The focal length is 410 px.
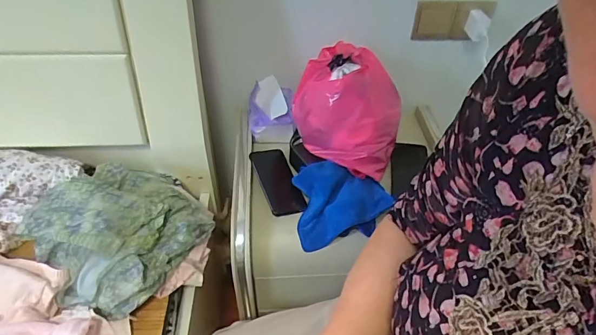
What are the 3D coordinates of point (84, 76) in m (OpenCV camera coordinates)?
(-0.417, -0.178, 0.791)

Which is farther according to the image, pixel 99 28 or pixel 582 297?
pixel 99 28

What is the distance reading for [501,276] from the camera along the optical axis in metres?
0.253

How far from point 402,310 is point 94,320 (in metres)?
0.526

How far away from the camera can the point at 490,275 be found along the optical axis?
26.1 centimetres

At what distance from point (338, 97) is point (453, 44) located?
387 mm

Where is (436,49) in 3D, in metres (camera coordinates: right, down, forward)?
(0.316, -0.270, 0.926)

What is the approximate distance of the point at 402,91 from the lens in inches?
39.09

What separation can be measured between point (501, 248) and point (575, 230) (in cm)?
4.7

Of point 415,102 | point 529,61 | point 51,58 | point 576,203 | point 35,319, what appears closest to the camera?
point 576,203

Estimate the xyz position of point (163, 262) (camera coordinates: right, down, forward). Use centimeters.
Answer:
(-22.6, 16.0, 67.9)

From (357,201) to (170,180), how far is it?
0.411m

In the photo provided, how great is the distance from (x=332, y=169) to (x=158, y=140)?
0.361 metres

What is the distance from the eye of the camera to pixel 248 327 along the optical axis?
599 millimetres

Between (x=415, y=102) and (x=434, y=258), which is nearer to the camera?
(x=434, y=258)

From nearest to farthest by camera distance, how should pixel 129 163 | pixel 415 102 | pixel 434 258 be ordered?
pixel 434 258 < pixel 129 163 < pixel 415 102

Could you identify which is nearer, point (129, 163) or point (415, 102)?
point (129, 163)

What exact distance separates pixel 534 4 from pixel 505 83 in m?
0.707

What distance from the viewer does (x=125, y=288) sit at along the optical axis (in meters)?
0.640

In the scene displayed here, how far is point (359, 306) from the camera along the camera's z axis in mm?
389

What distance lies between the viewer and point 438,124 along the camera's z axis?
1050mm

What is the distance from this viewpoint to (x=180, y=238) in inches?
28.20

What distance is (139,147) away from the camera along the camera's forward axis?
0.850m
